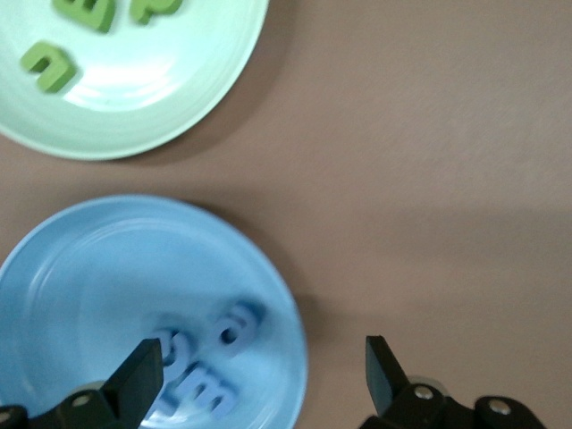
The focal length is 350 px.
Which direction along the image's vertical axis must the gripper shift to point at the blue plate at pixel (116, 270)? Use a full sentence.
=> Per the wrist feed, pointing the jaws at the blue plate at pixel (116, 270) needs a move up.
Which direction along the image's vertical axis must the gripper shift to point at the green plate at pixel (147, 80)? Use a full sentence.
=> Per the wrist feed, pointing the jaws at the green plate at pixel (147, 80) needs a move up.
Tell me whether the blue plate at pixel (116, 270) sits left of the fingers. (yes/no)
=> yes
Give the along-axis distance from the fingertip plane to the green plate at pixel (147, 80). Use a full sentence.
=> The forward distance from the fingertips along the gripper's pointing direction to the green plate at pixel (147, 80) is 2.3 in.
